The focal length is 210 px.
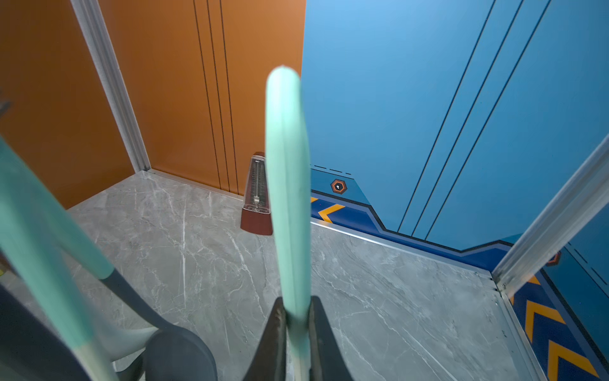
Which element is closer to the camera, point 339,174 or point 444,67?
point 444,67

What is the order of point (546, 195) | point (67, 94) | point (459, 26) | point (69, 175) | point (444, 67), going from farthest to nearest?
point (69, 175) → point (67, 94) → point (546, 195) → point (444, 67) → point (459, 26)

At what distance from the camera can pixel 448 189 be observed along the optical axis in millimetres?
509

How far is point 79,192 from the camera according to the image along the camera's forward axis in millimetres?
668

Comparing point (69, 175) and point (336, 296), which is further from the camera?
point (69, 175)

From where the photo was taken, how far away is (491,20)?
0.356 meters

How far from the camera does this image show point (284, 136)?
0.170 ft

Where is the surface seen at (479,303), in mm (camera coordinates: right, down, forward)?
(403, 242, 472)

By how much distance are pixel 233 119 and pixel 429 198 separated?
1.840 feet

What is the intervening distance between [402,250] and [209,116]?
0.656 meters

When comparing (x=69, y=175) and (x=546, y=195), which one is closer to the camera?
(x=546, y=195)

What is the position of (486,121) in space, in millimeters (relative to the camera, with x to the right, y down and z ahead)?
(374, -119, 423)

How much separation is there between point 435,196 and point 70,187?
1.038 m

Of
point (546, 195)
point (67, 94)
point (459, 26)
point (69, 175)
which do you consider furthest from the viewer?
point (69, 175)

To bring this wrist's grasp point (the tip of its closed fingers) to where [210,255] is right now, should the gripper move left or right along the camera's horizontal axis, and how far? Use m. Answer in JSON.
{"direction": "left", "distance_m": 0.215}

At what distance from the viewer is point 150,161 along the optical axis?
83.0cm

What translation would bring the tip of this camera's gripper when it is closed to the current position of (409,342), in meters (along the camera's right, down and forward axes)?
(0.208, 0.223, 0.305)

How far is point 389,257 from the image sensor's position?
1.826 ft

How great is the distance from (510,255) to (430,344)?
1.062 feet

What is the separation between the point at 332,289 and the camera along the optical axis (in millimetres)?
475

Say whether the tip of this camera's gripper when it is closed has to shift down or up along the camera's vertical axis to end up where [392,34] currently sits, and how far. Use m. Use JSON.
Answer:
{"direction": "up", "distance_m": 0.320}

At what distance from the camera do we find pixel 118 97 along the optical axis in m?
0.696

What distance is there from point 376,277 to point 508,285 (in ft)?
1.128

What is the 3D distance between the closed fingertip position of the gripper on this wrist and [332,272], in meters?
0.443

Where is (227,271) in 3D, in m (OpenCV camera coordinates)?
(-0.161, 0.183, 0.491)

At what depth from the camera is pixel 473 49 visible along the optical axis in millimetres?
382

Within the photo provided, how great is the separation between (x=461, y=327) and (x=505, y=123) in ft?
1.260
